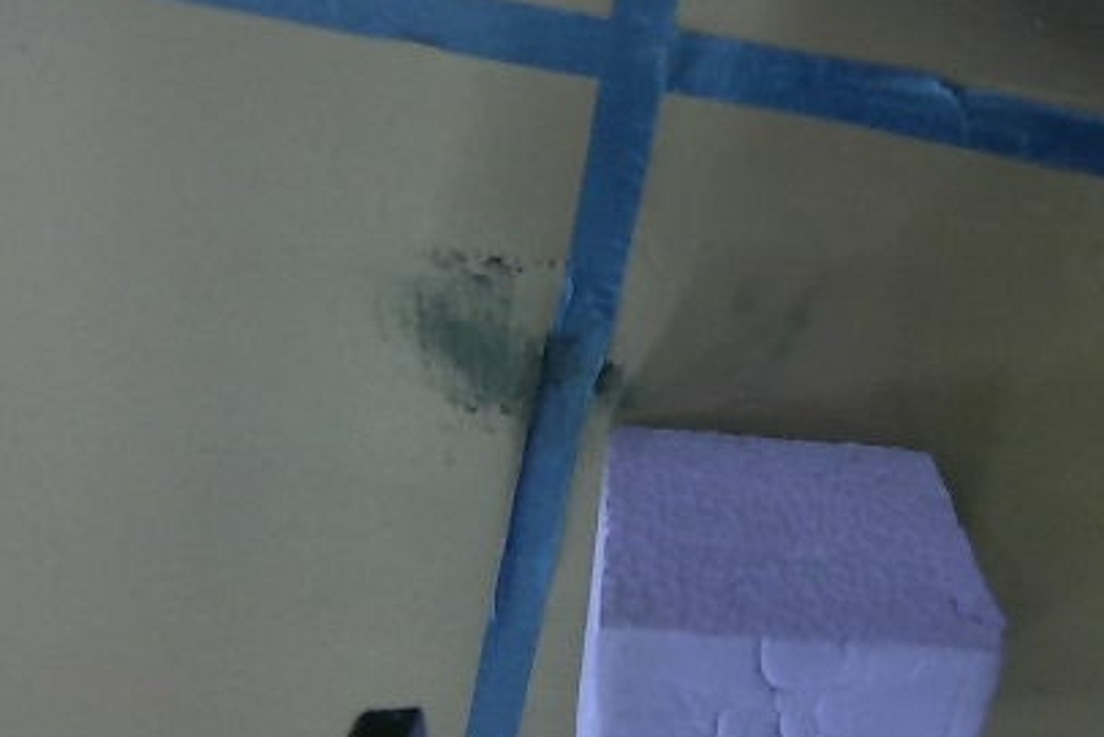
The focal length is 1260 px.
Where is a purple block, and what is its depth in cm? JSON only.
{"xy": [789, 664], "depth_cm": 17.2}
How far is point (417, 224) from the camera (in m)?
0.21
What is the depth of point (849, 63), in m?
0.20
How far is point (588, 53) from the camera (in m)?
0.20
